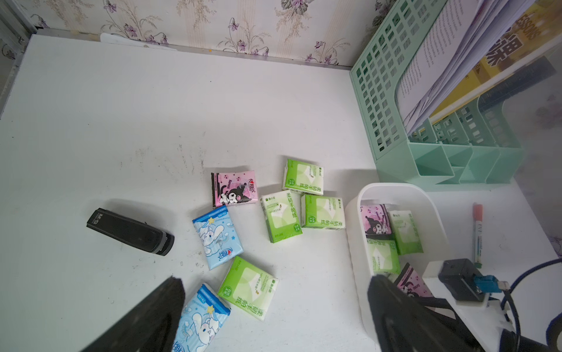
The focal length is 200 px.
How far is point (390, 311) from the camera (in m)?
0.079
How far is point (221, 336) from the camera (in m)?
0.276
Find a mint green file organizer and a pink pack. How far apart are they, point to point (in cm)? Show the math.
Mint green file organizer: pixel (461, 154), depth ≈ 41.8 cm
Pink pack: pixel (235, 189), depth ≈ 32.5 cm
Offset in the image plane ≈ 46.5 cm
Depth offset = 41.8 − 32.5 = 9.3 cm
Distance = √(offset in the image plane² + depth offset²) = √(46.5² + 9.3²) = 47.4 cm
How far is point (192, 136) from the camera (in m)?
0.372
